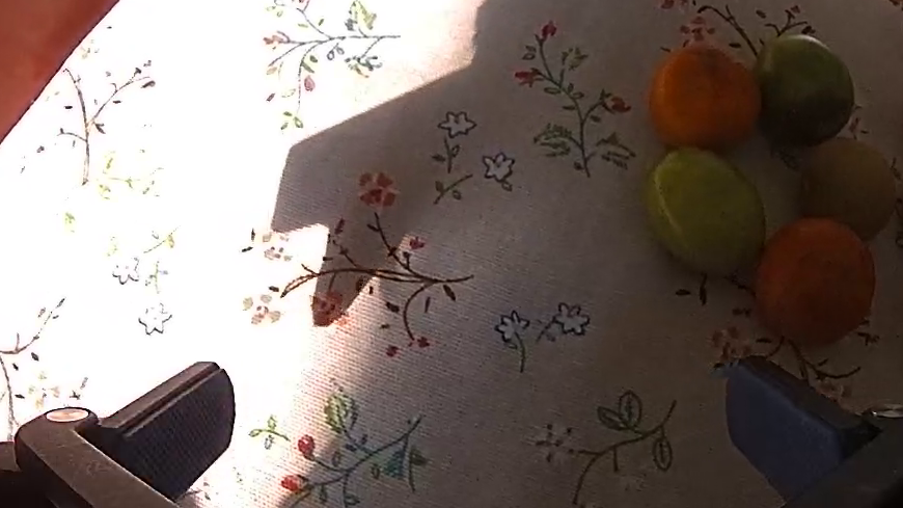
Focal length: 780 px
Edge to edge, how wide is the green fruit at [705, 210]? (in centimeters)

3.5 centimeters

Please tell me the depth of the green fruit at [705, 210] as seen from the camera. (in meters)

0.189 meters

